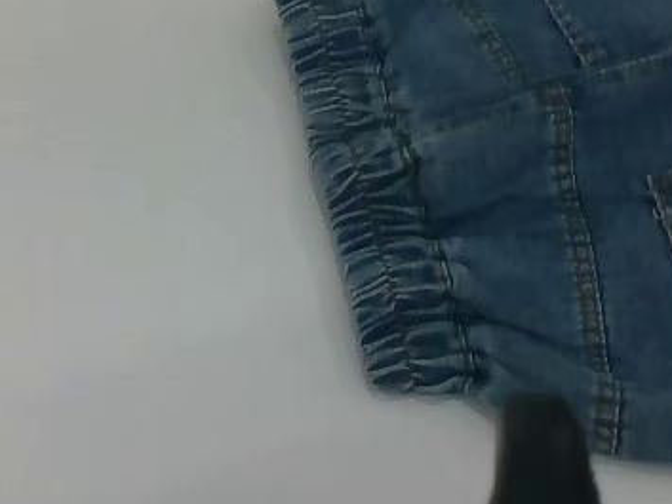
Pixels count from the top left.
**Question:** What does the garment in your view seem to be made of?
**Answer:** It seems to be made of denim.

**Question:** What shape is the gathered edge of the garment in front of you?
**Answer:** It is a long, fairly straight band with a crinkled surface.

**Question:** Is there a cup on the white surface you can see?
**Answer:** No, there is no cup in view.

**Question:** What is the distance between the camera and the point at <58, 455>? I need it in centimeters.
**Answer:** roughly 49.3 cm

